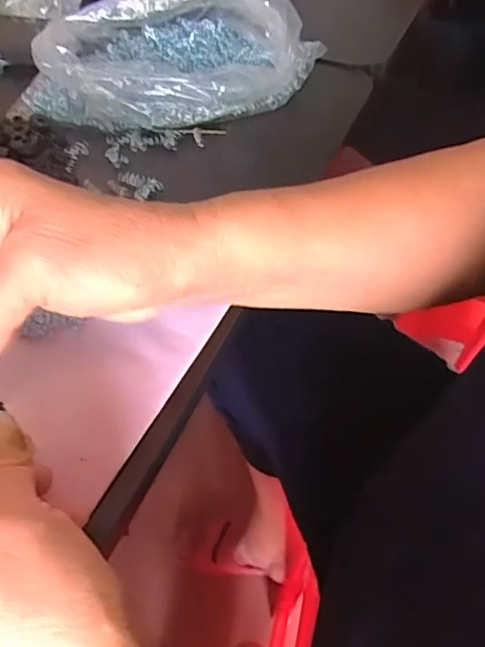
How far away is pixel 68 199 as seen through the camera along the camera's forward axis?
8.87 inches

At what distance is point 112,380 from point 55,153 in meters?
0.219

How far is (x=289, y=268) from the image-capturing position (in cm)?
27.8

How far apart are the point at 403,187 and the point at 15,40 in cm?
49.6

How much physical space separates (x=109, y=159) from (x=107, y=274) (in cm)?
24.8

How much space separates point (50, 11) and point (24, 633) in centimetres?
60.5

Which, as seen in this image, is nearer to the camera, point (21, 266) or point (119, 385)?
point (21, 266)

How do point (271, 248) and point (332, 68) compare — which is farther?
point (332, 68)

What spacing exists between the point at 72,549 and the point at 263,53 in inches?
16.78

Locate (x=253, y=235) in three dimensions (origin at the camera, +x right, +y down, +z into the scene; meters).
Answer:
(0.005, -0.041, 0.266)

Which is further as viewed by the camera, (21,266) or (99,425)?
(99,425)

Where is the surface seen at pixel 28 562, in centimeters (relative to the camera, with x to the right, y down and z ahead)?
(-7.1, 8.0, 18.9)

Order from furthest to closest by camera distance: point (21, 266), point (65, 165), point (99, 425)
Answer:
point (65, 165) → point (99, 425) → point (21, 266)

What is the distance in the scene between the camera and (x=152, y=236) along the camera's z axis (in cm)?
23.9

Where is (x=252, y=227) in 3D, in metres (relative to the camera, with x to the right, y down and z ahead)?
(0.005, -0.045, 0.266)

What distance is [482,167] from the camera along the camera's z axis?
0.322 meters

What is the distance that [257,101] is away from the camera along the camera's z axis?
475mm

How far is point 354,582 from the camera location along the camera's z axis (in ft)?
0.916

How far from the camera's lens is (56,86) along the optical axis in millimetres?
471

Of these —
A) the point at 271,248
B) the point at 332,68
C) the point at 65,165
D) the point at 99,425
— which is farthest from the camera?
the point at 332,68

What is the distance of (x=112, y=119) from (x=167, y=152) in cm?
5.2

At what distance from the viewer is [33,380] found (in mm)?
317

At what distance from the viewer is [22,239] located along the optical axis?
0.714ft
